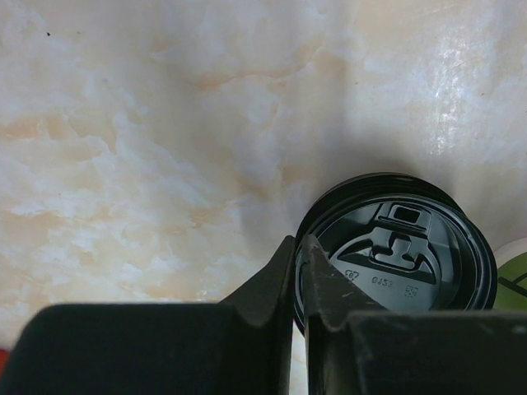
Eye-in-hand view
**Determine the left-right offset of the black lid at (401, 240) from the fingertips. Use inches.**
1.8 inches right

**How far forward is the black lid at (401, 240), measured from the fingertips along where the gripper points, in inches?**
about 0.2 inches

